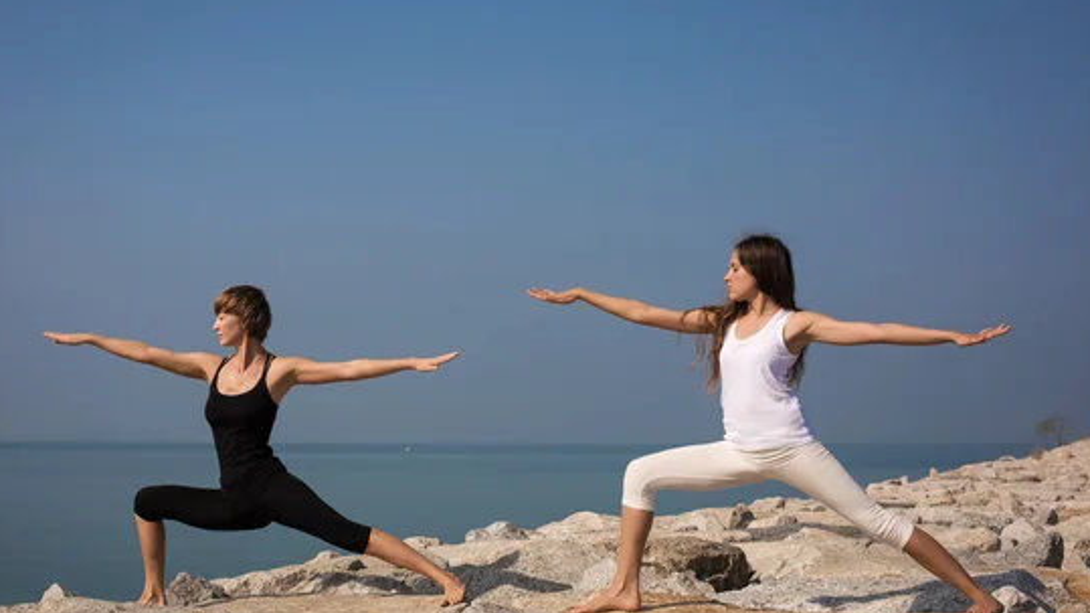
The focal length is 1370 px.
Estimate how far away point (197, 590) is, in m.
8.516
